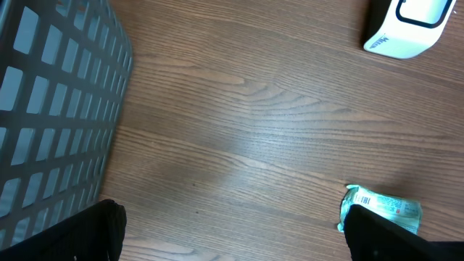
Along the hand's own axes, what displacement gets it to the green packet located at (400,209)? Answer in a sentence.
Shift 26.9 centimetres to the right, 20.6 centimetres down and 21.1 centimetres forward.
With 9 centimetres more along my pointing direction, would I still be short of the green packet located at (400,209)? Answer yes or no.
yes
